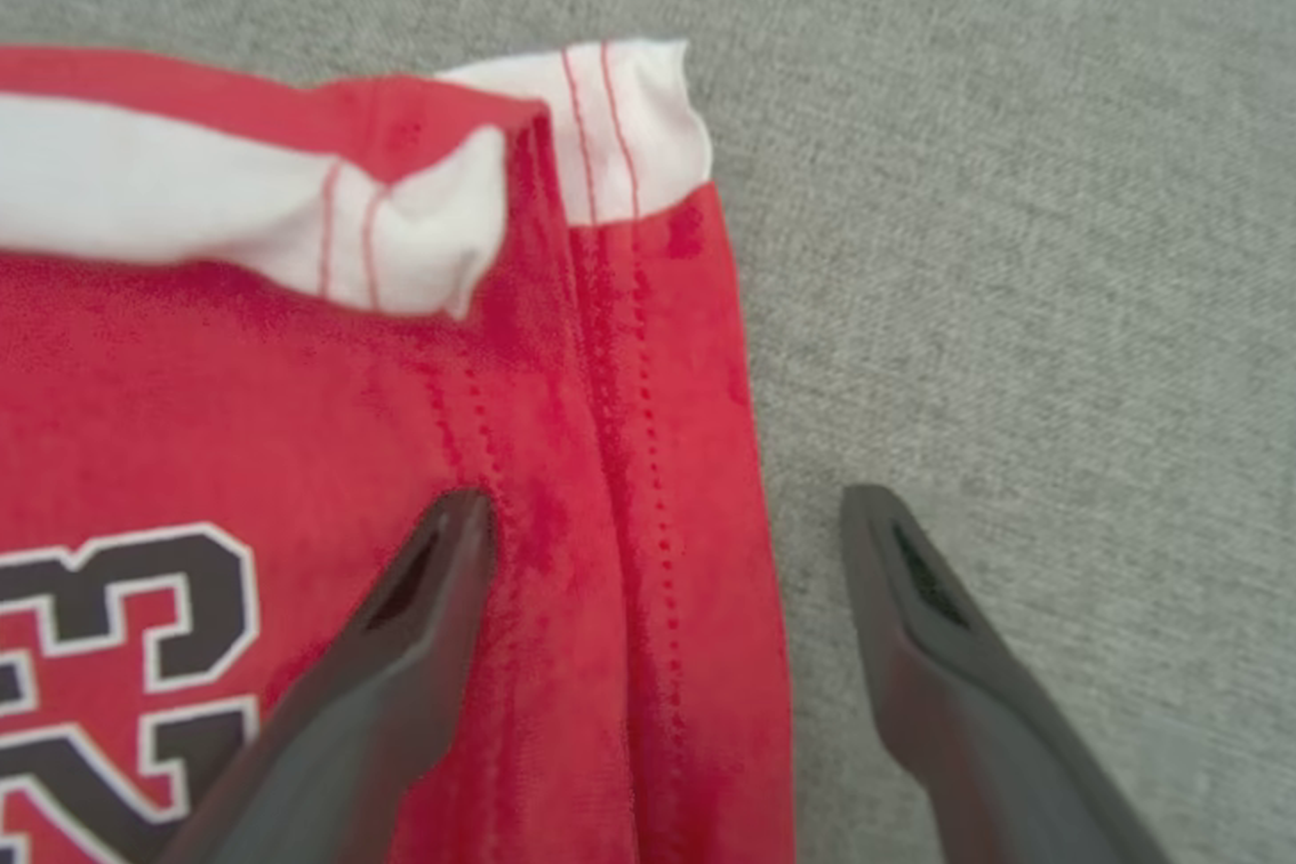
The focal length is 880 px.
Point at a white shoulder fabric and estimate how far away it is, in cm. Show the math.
Location: (608, 86)
Endpoints: (563, 50), (594, 222)
Apparent size = √((594 - 563)² + (222 - 50)²) = 175 px
True size ≈ 2.1 cm
Distance = focal length × true size / apparent size = 880 × 2.1 / 175 = 10.6 cm
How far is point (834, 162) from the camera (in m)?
0.118
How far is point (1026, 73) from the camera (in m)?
0.127
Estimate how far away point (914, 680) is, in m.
0.080
